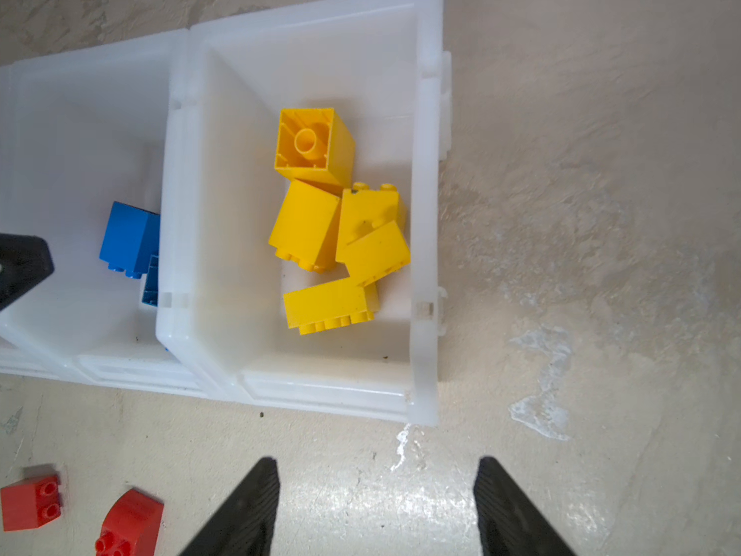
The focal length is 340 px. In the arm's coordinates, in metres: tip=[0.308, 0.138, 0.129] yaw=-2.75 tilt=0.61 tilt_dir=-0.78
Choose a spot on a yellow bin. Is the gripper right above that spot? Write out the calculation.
Yellow bin: pixel (423, 255)
Spot straight below the gripper: (413, 413)
Offset right in the image ≈ 0.012 m
Offset up in the image ≈ 0.065 m
Image right, in the arm's axes = (cos(yaw), sin(yaw)) = (cos(-2.75), sin(-2.75)) = (-0.924, -0.382)
Image up, in the arm's axes = (-sin(yaw), cos(yaw)) = (0.382, -0.924)
Move = offset right × image right + offset up × image up = 0.012 × (-0.924, -0.382) + 0.065 × (0.382, -0.924) = (0.014, -0.065) m
Target = tip + move = (0.308, 0.138) + (0.014, -0.065) = (0.322, 0.073) m
Distance to move = √(0.014² + (-0.065)²) = 0.066 m
Lined up (within 0.02 m)? 0.066 ≥ 0.02, so no
